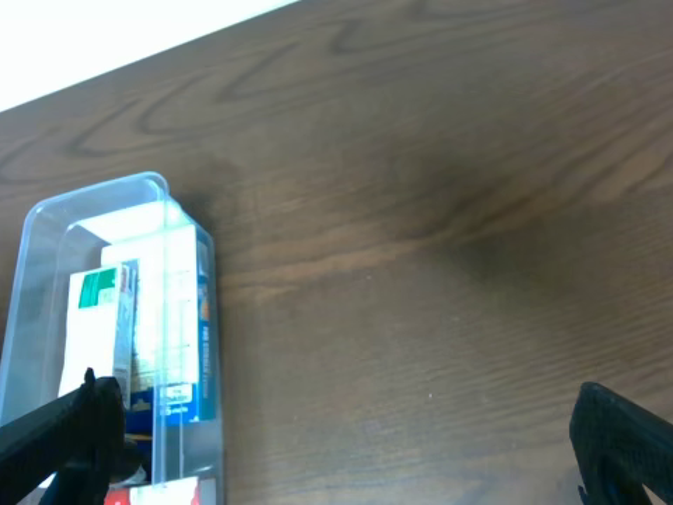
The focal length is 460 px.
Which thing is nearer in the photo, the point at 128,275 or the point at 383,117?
the point at 128,275

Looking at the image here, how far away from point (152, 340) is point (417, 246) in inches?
9.37

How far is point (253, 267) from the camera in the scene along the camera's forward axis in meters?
0.423

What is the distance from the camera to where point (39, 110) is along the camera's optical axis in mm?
582

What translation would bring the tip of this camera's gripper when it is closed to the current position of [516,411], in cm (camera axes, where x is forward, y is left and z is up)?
(23.2, -12.9, -8.1)

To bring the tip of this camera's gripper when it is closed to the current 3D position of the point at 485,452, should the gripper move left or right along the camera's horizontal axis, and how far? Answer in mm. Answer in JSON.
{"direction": "right", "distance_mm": 105}

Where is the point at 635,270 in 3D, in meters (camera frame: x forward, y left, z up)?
(0.339, -0.228, -0.013)

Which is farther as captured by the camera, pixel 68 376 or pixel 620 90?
pixel 620 90

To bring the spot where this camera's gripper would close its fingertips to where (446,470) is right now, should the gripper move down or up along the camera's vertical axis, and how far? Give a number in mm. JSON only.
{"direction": "down", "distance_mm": 123}

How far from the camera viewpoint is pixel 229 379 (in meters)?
0.391

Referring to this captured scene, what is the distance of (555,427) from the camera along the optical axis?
0.317 metres

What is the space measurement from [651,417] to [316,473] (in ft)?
1.027

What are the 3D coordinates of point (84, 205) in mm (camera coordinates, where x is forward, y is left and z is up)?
(392, 215, 40)

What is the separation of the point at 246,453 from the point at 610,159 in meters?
0.386

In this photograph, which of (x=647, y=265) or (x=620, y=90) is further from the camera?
(x=620, y=90)

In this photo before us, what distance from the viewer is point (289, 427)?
364 mm

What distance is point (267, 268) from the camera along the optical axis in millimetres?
419

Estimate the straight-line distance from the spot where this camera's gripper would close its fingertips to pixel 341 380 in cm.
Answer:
28.0

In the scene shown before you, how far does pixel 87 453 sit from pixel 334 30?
1.667ft

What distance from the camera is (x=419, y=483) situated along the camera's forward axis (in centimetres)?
32.7

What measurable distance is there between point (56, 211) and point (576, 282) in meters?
0.429

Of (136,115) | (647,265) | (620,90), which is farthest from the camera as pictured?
(136,115)

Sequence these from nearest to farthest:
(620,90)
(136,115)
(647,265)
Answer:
1. (647,265)
2. (620,90)
3. (136,115)

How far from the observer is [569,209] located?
36.8cm

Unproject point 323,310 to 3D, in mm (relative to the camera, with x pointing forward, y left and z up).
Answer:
(392, 11, -50)

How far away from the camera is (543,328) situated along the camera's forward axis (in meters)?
0.342

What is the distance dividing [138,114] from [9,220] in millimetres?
190
